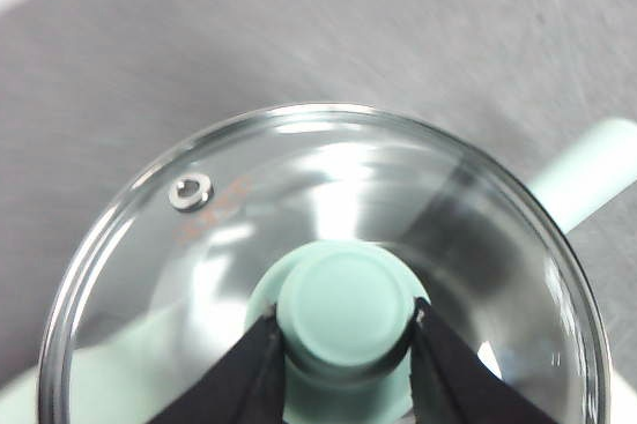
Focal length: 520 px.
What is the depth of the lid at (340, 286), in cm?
15.2
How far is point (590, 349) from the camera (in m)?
0.157
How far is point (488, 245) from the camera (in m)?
0.173
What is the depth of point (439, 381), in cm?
8.6
